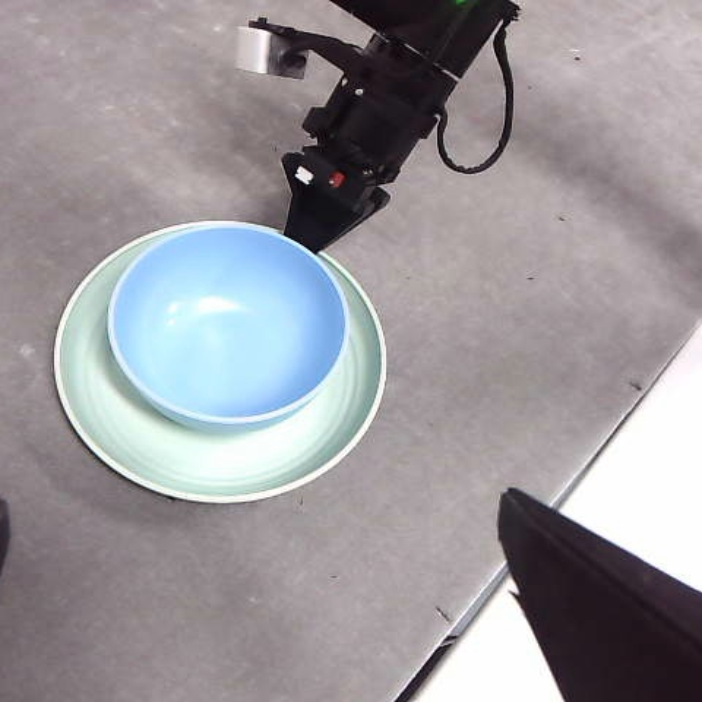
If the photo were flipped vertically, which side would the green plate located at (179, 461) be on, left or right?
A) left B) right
A
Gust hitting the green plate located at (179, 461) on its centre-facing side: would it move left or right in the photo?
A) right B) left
B
